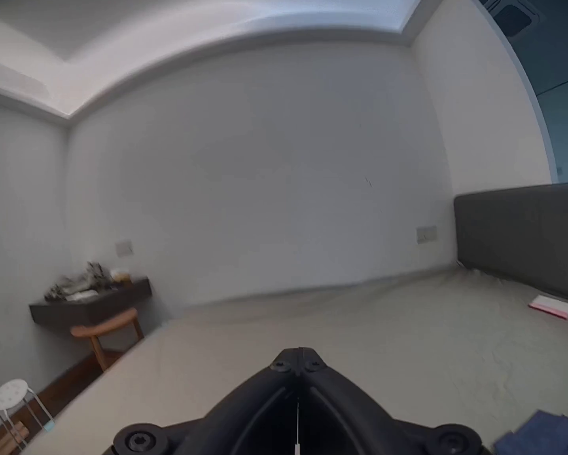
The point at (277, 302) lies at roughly 124.4 cm from the camera.
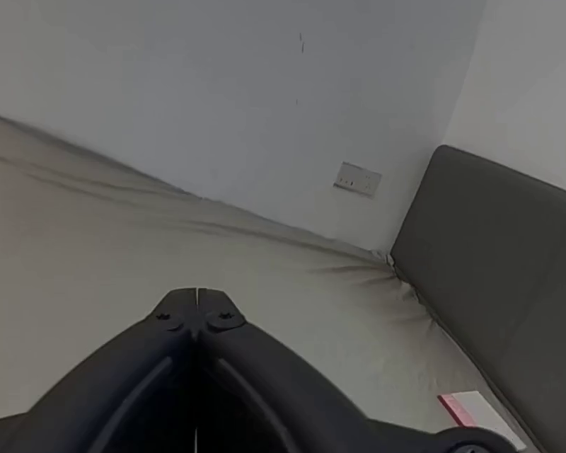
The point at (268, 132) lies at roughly 139.8 cm from the camera.
